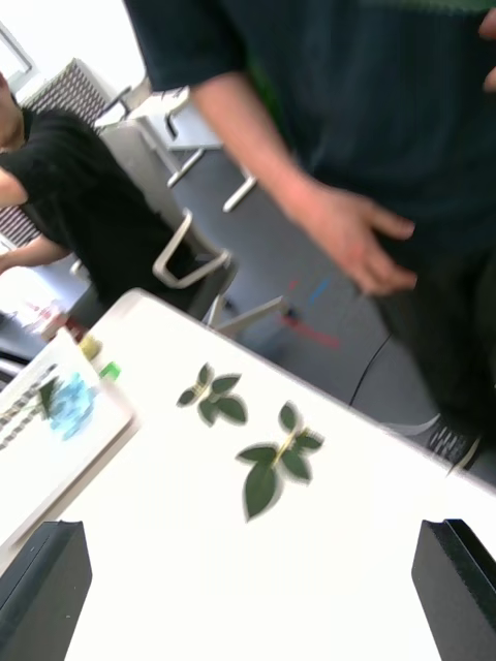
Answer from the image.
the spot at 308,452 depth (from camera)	53.4cm
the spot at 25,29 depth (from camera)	282.8cm
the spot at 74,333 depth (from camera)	92.2cm
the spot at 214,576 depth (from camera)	49.8cm
